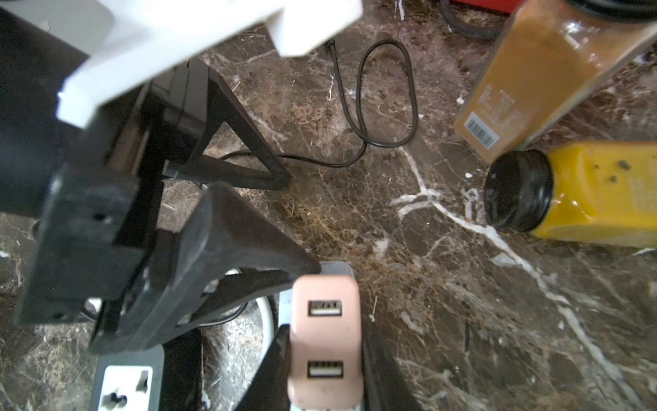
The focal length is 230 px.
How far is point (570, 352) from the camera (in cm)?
12.8
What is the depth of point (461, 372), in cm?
13.4
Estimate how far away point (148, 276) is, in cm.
6.3
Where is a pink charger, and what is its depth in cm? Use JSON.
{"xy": [325, 380], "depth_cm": 7.7}
